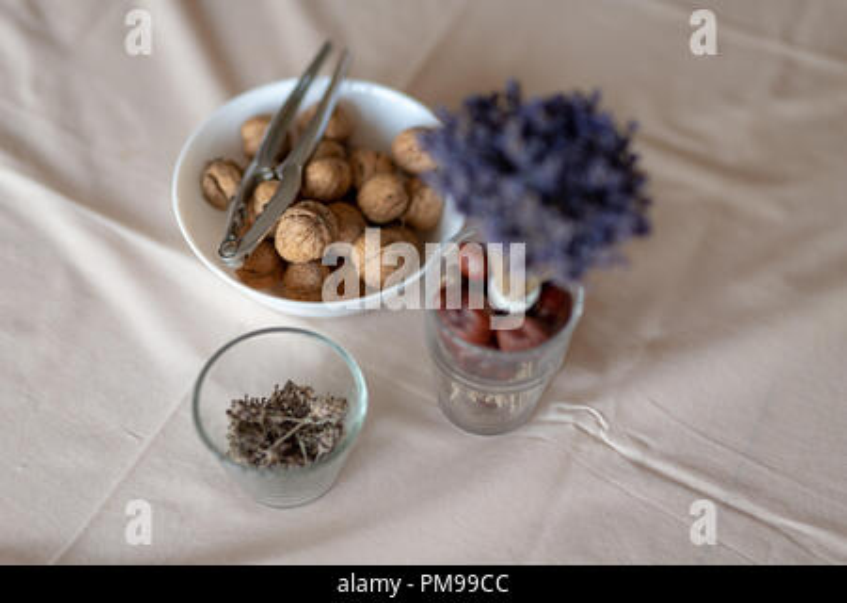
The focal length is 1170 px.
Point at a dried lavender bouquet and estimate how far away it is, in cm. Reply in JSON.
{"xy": [543, 178], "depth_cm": 49.8}
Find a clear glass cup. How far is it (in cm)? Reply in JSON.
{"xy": [260, 379], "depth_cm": 64.7}
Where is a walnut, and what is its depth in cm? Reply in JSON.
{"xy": [375, 255], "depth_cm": 65.2}
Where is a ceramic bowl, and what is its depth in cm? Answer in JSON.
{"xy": [224, 142], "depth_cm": 71.1}
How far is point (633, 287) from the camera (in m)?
0.699
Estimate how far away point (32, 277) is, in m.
0.691
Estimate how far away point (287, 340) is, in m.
0.640
